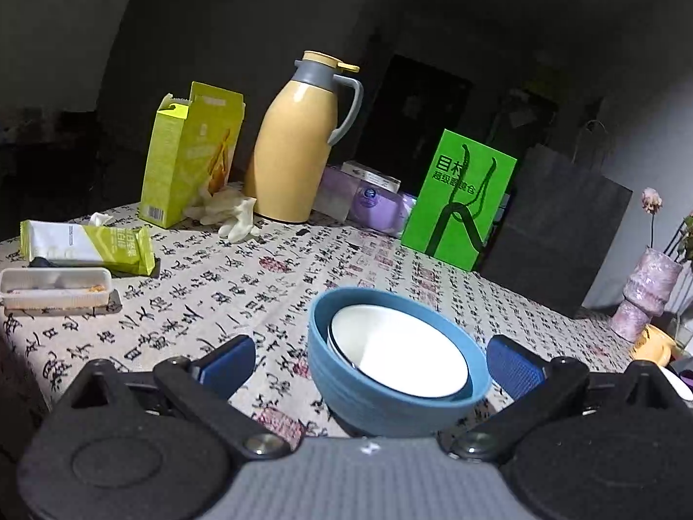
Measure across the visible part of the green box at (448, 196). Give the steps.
Real size ≈ 17.9 cm
Edge pixels: (421, 185), (495, 216)
Apparent size = √((495 - 421)² + (216 - 185)²) = 80 px
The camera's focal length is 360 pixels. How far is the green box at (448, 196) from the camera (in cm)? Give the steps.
Distance = focal length × real size / apparent size = 360 × 17.9 / 80 = 80.5 cm
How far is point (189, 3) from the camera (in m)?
2.273
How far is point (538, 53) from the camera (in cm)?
338.7
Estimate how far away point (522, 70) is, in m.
3.696
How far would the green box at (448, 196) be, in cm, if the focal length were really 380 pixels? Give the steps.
Distance = focal length × real size / apparent size = 380 × 17.9 / 80 = 85.0 cm
